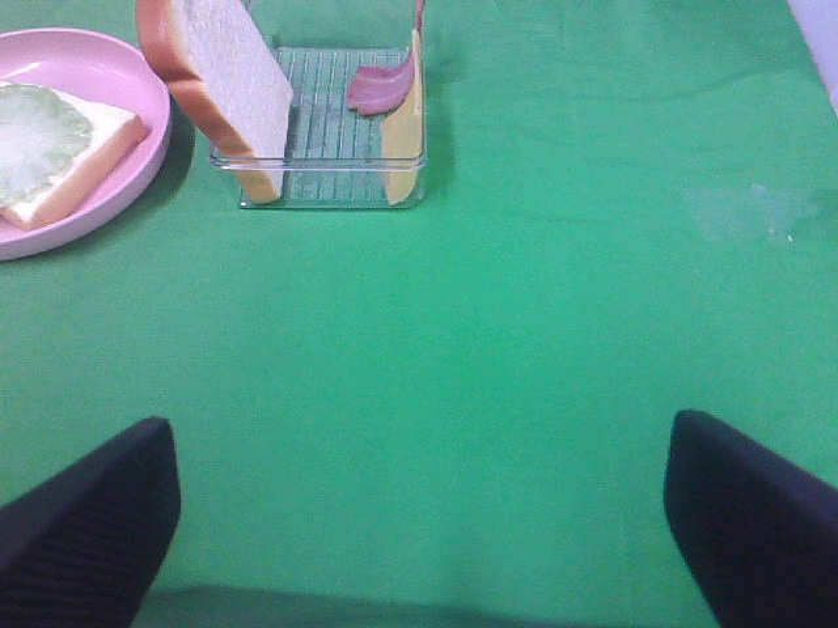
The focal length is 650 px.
### Before grasping the crust at (161, 45), should you move the gripper right?
Nope.

### lateral offset of the white bread slice at (204, 46) from the gripper fingers (centimetres)?
left 11.2

### Distance the end effector must still advance to draw level with the white bread slice at (204, 46) (centimetres)?
28.7

### would 10 cm of forward travel leave the gripper short of the crust at (161, 45)
Yep.

